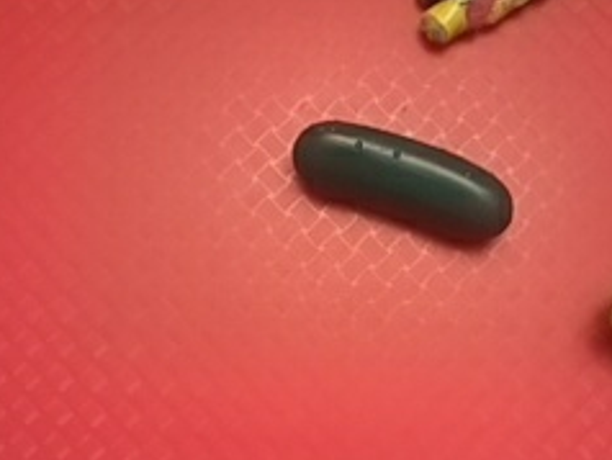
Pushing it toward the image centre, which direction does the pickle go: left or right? Left.
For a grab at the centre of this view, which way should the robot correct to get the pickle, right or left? Right.
